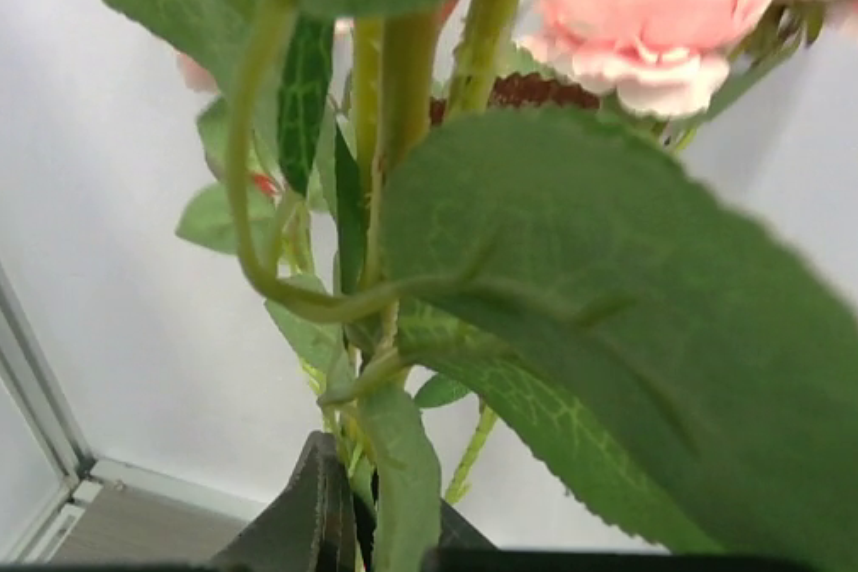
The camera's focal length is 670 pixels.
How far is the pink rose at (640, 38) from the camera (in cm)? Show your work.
True span ≈ 5.9 cm
Edges: (529, 38), (739, 38)
Span in the image = 739 − 529 = 210 px
Depth = focal length × true span / span in the image = 670 × 5.9 / 210 = 18.8 cm
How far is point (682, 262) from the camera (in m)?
0.054
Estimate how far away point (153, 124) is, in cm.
39.4
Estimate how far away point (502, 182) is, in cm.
6.1
